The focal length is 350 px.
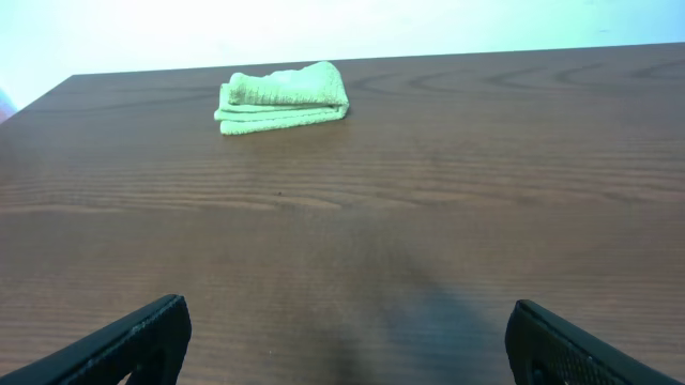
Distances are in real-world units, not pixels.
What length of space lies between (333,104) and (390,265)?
0.761 ft

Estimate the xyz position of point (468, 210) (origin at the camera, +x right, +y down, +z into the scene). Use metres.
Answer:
(0.110, 0.015, 0.311)

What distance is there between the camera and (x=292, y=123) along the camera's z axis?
434 millimetres

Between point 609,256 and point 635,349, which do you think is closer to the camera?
point 635,349

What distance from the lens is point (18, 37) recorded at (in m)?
0.611

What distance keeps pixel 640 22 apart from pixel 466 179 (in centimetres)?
49.5

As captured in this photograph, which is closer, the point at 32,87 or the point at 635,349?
the point at 635,349

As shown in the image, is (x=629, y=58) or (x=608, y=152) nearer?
(x=608, y=152)

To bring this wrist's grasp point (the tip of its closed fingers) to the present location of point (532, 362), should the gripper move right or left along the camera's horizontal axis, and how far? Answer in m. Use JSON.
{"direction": "right", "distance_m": 0.046}

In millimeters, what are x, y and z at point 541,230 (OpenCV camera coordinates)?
(163, 31, 288)

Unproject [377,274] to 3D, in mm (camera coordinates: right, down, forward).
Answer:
(25, 63, 268)

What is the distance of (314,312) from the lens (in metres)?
0.248

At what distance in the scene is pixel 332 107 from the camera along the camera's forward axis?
0.433 m

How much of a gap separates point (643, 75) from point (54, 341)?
2.334 ft

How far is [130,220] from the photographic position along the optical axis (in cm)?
33.1

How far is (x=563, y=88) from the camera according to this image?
1.523 feet

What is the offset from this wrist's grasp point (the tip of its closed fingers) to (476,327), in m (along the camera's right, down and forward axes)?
(0.089, 0.057, 0.136)

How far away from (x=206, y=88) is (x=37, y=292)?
1.182 feet

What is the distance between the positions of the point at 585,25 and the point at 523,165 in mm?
390

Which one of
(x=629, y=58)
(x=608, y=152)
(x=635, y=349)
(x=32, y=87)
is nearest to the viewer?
(x=635, y=349)

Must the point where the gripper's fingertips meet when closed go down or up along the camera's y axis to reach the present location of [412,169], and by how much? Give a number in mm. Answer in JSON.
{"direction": "up", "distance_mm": 58}

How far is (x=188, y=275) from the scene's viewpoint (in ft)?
0.917

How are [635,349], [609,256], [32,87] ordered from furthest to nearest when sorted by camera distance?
1. [32,87]
2. [609,256]
3. [635,349]

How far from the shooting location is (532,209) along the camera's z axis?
306 mm

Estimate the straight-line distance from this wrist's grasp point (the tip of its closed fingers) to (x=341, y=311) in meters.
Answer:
0.160

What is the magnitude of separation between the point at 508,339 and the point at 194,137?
1.398 feet

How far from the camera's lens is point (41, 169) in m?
0.406
